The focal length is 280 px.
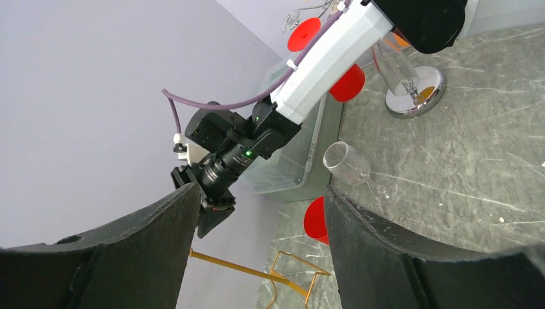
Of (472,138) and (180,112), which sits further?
(180,112)

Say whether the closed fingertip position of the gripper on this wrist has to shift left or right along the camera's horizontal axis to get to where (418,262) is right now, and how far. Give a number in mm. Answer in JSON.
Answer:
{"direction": "right", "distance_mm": 35}

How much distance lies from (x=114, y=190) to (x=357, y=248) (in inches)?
26.26

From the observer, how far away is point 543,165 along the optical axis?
429 mm

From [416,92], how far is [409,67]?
0.06 metres

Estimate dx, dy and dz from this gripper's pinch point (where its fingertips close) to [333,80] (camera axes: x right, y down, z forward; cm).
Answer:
(9.3, -12.3, 23.7)

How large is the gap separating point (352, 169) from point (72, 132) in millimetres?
604

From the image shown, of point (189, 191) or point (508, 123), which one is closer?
point (189, 191)

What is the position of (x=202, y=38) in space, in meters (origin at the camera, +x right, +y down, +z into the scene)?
(-0.212, -0.359, 0.841)

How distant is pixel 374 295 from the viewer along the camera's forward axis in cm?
7.6

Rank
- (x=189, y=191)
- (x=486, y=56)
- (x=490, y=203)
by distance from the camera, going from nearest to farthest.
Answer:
1. (x=189, y=191)
2. (x=490, y=203)
3. (x=486, y=56)

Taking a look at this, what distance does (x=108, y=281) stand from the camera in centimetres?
6.7

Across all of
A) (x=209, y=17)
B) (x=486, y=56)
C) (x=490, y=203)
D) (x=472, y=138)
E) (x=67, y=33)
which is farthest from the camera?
(x=209, y=17)

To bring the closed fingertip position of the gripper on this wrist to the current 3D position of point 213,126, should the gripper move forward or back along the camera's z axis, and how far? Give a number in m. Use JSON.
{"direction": "forward", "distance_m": 0.266}

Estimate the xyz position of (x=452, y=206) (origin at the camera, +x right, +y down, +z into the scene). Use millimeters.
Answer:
(329, 91, 501)

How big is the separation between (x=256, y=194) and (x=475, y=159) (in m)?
0.56

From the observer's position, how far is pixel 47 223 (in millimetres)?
551

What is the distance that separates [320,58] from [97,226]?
0.57 m

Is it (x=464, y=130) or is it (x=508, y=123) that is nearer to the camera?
(x=508, y=123)

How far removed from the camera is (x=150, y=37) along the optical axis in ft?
2.45

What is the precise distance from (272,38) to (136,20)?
1.425 ft

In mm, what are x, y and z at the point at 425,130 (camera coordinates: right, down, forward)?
(344, -58, 616)

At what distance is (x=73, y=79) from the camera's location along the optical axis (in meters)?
0.62

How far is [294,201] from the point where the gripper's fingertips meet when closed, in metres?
0.71

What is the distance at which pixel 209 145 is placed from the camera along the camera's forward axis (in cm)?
42.6

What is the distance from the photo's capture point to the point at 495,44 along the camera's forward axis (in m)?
0.58

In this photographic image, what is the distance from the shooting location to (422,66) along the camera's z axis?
692mm
